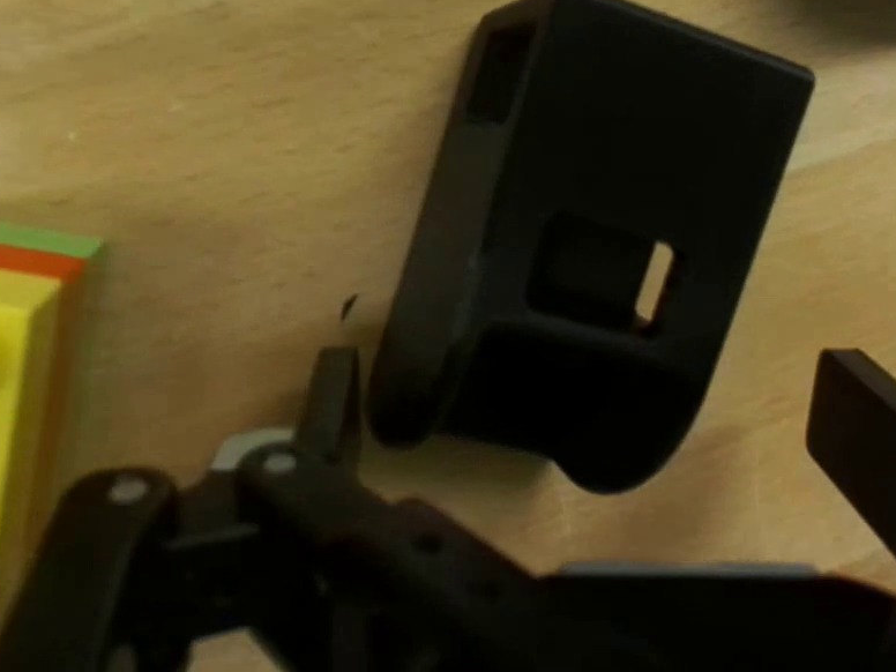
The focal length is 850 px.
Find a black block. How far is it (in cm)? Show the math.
Pixel: (624, 121)
Edges: (510, 445), (660, 14)
Apparent size = √((660 - 510)² + (445 - 14)²) = 456 px
Physical size ≈ 7.3 cm
Distance from the camera = focal length × physical size / apparent size = 850 × 7.3 / 456 = 13.6 cm
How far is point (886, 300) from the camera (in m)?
0.192
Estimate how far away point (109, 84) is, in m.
0.149
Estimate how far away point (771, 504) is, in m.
0.196
